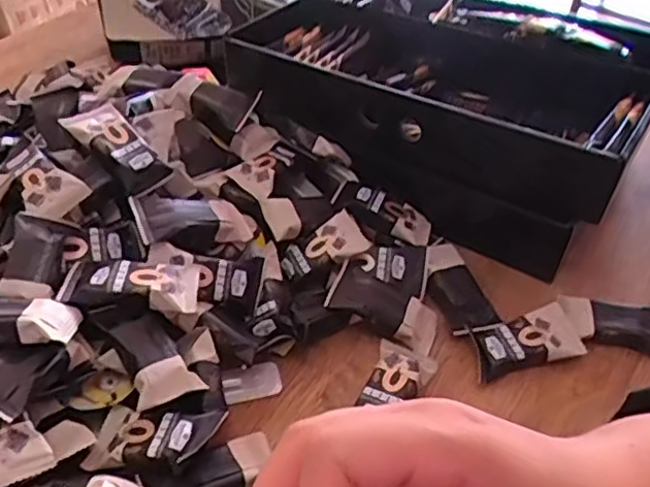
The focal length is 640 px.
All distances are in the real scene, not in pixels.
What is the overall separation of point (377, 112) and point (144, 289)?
0.218 metres

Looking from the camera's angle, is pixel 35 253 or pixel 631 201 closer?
pixel 35 253

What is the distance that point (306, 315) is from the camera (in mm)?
421

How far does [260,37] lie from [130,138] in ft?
0.801

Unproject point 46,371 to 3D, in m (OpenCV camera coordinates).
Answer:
(-0.147, 0.068, 0.339)

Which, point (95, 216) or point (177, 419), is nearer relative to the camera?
point (177, 419)

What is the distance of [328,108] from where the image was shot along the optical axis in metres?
0.503

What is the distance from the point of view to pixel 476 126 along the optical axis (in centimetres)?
43.9

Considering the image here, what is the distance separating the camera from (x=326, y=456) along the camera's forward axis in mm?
181

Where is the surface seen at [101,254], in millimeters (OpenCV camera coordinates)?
(-139, 7, 402)

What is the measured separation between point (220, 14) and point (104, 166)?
0.272 meters

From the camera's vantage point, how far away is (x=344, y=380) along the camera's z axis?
40.9 centimetres

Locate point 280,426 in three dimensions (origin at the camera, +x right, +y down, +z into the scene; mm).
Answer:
(-27, 109, 383)

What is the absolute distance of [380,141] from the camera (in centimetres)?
49.5

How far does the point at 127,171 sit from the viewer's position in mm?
417

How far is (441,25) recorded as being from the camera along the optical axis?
53.8 cm

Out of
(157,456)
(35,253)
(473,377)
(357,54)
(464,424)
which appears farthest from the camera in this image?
(357,54)

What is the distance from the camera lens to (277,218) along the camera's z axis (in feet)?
1.496

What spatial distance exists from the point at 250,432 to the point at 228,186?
17.6 cm

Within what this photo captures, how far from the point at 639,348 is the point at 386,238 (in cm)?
18.5

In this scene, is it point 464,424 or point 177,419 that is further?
point 177,419

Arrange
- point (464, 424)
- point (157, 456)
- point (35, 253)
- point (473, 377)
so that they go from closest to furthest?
point (464, 424) → point (157, 456) → point (35, 253) → point (473, 377)

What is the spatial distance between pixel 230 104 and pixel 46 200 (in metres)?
0.154
